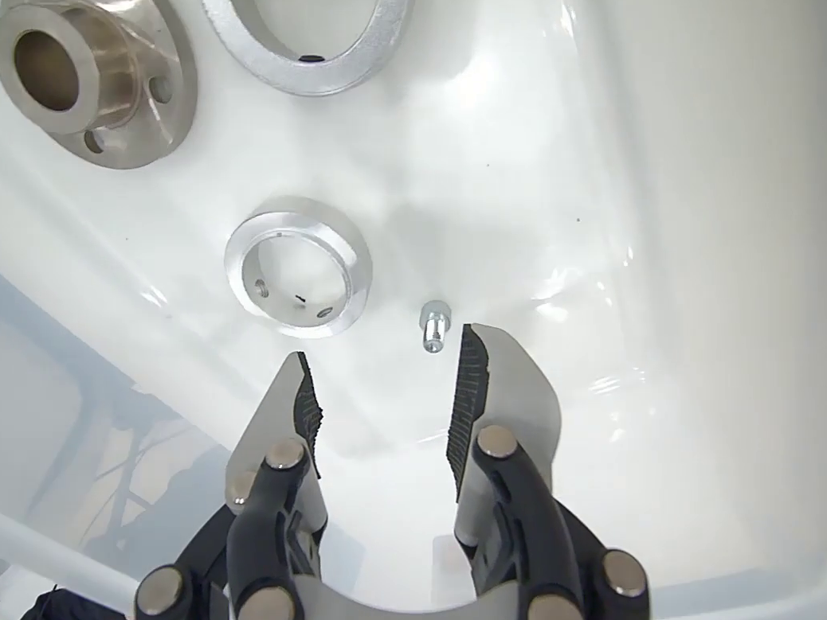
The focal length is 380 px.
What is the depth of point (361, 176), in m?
0.120
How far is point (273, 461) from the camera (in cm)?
8.6
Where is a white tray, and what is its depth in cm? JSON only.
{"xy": [722, 272], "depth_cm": 13.2}
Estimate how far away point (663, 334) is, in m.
0.151
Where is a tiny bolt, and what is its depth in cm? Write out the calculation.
Pixel: (433, 326)
Edge pixels: (435, 300), (435, 352)
Apparent size = 352 - 300 = 52 px
Physical size ≈ 2.1 cm
Distance = focal length * physical size / apparent size = 380 * 2.1 / 52 = 15.3 cm
